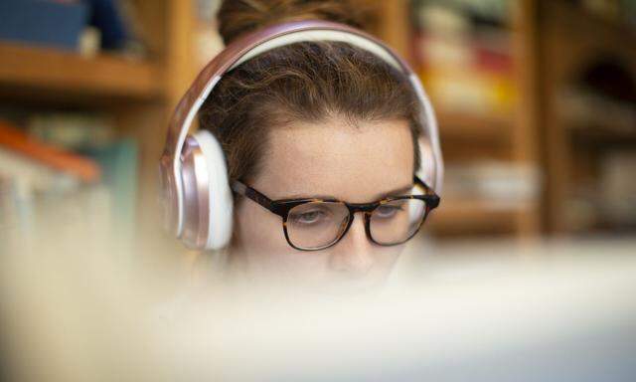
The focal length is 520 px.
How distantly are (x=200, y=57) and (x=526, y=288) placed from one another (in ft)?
3.35

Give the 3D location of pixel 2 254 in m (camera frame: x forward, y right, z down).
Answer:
(0.23, -0.14, 0.03)

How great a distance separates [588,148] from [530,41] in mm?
1042

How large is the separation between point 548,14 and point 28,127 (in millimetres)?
2120

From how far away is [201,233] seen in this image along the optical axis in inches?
14.4

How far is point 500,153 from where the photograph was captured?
207 cm

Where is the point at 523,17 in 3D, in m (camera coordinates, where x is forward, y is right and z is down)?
(1.95, 0.77, -0.65)

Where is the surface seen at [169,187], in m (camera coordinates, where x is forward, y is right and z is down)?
(0.37, -0.11, 0.00)

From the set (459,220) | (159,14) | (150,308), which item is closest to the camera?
(150,308)

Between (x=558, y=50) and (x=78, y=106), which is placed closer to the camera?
(x=78, y=106)

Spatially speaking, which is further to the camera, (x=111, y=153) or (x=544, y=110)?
(x=544, y=110)

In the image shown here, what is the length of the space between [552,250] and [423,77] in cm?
98

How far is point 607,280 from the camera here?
283mm

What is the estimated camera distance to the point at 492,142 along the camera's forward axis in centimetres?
208

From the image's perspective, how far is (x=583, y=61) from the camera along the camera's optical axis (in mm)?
2502

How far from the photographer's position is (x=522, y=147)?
1.98 metres

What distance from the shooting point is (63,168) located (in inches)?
32.8

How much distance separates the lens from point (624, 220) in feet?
8.87

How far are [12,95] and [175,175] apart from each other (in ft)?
2.87

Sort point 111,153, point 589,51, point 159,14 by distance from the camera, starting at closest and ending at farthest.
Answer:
point 111,153
point 159,14
point 589,51

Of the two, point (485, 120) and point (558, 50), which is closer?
point (485, 120)

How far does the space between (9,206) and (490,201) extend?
156cm

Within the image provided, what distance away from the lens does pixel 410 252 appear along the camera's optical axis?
5.15ft
